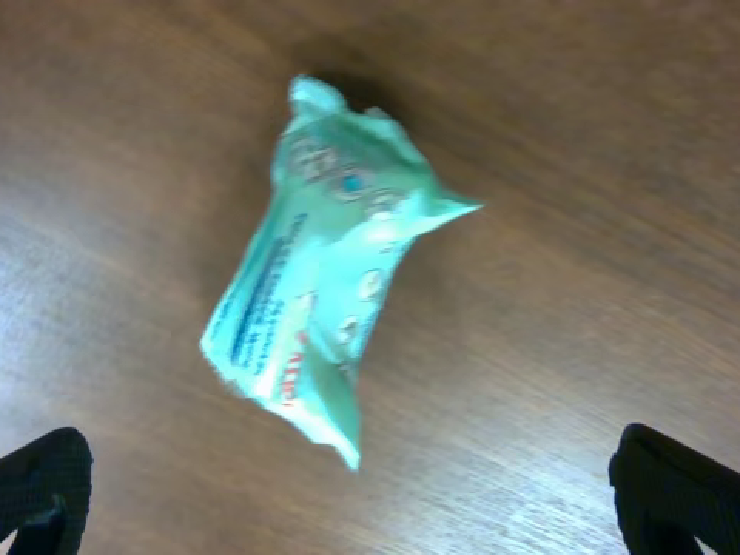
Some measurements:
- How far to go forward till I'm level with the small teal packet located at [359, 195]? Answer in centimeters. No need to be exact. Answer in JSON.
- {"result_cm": 7}
